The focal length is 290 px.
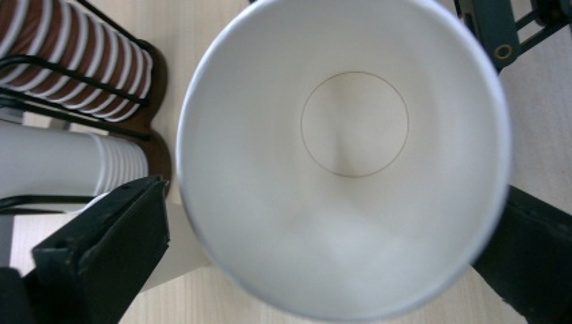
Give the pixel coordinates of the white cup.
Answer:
(344, 154)

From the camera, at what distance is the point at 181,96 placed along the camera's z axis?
0.303 m

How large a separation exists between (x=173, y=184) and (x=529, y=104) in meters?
0.294

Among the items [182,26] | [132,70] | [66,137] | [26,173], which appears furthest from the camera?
[182,26]

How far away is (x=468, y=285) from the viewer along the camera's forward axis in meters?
0.186

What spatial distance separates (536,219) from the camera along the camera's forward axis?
6.3 centimetres

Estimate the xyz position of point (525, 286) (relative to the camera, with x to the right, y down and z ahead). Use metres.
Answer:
(0.055, 0.028, 0.067)

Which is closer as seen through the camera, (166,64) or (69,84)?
(69,84)

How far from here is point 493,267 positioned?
0.076 m

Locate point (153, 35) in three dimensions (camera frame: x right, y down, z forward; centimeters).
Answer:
(-15.2, -14.5, 33.3)

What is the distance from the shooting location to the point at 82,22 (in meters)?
0.243

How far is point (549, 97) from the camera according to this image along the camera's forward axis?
185mm

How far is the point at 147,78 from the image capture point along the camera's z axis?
299mm

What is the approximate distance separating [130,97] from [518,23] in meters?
0.296

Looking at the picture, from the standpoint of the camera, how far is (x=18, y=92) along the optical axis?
0.792 ft

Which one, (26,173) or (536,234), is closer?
(536,234)

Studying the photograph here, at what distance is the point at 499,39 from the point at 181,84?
0.279 m
